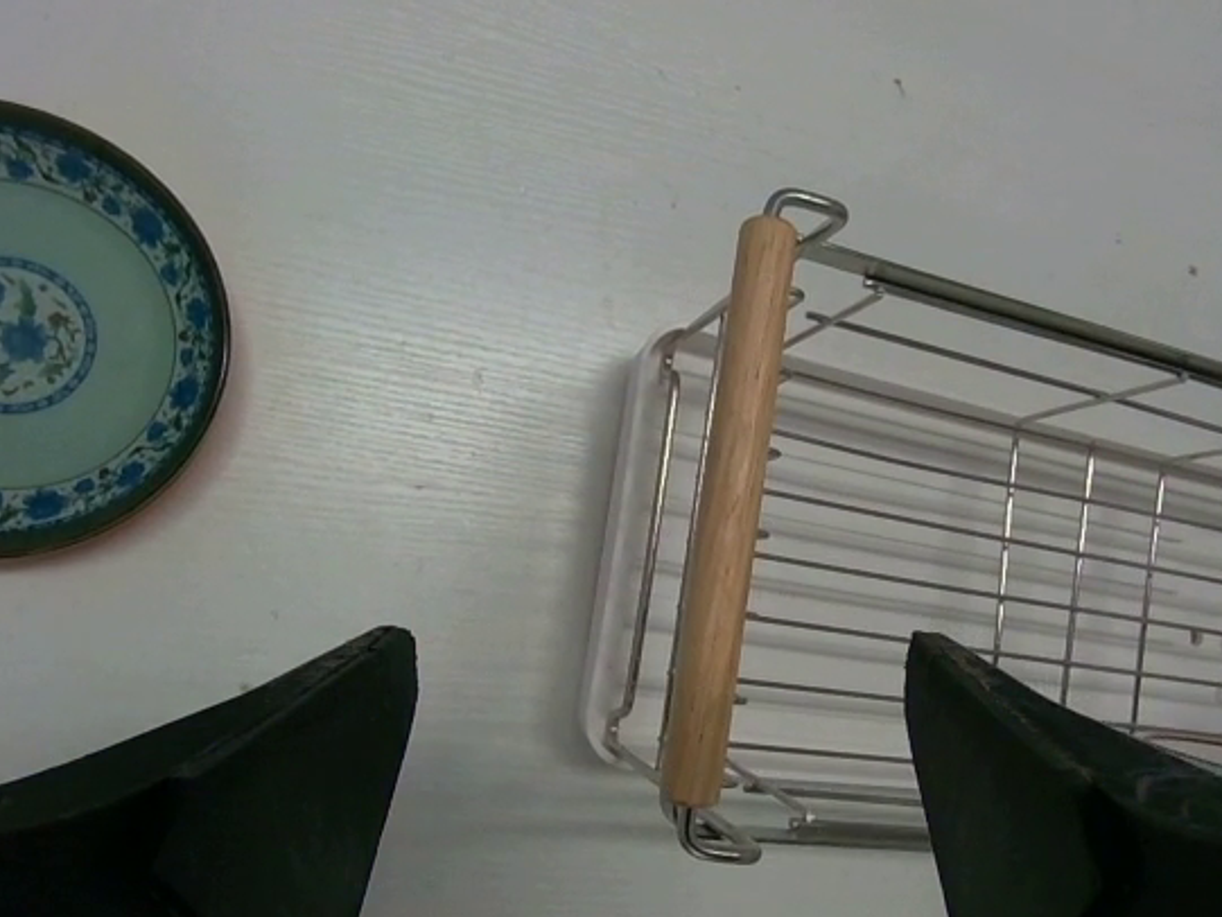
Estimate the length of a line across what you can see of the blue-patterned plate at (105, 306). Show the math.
True size: about 13.3 cm
Edges: (105, 141), (105, 527)
Apparent size = 527 - 141 = 386 px
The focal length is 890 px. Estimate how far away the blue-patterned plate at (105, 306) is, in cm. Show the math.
Depth = focal length * true size / apparent size = 890 * 13.3 / 386 = 30.7 cm
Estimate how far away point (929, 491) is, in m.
0.43
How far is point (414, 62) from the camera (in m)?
0.36
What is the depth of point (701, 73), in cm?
40.5
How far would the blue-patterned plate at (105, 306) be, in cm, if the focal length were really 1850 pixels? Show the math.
Depth = focal length * true size / apparent size = 1850 * 13.3 / 386 = 63.7 cm
